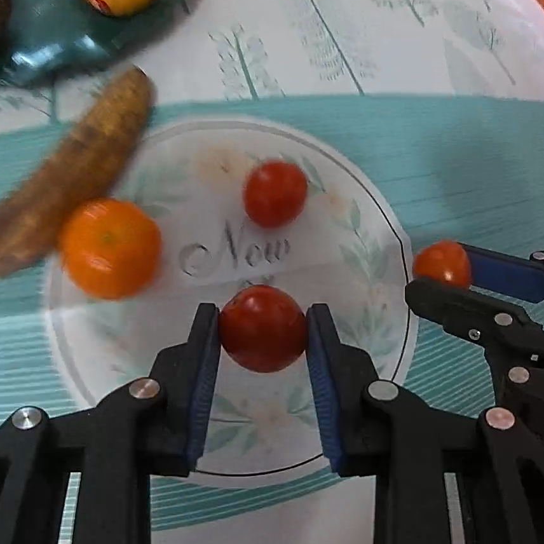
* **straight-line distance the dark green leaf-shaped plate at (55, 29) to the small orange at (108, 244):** 18.2 cm
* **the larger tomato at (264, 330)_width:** 2.5 cm
